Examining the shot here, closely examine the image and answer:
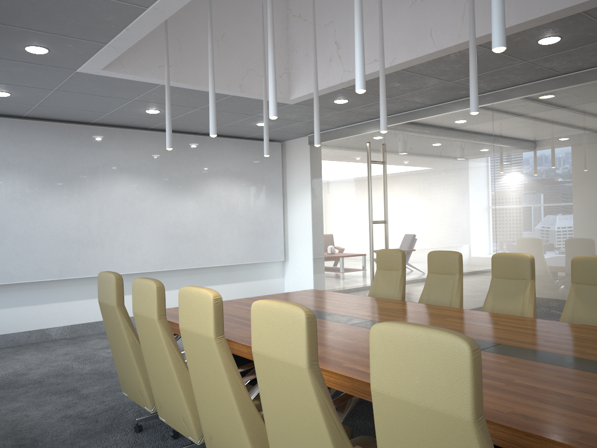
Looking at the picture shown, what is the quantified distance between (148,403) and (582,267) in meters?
3.91

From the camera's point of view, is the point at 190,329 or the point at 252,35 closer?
the point at 190,329

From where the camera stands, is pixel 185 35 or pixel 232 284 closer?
pixel 185 35

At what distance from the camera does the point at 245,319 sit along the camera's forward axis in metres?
4.74

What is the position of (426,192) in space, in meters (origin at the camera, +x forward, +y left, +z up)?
(8.12, -2.01, 0.49)

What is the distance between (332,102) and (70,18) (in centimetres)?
404

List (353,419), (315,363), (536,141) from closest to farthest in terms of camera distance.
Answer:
(315,363)
(353,419)
(536,141)

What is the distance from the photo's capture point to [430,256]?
19.4ft

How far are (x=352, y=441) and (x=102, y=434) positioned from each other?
245cm

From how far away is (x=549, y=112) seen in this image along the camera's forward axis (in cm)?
658

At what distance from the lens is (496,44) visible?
2.65 metres

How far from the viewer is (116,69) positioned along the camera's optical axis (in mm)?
5751

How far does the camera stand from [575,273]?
467cm

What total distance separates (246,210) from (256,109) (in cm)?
286

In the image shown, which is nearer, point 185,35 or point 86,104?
point 185,35

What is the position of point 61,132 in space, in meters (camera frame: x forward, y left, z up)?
(8.19, 3.75, 1.45)

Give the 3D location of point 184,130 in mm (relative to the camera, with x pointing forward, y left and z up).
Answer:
(9483, 2090, 1706)

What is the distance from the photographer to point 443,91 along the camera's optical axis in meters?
7.09

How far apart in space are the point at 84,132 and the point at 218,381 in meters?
6.67

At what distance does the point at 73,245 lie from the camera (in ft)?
27.1

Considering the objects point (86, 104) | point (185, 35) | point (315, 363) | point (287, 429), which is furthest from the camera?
point (86, 104)

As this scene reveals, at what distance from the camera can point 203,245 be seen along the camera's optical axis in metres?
9.72

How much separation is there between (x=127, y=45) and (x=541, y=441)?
4.63 meters
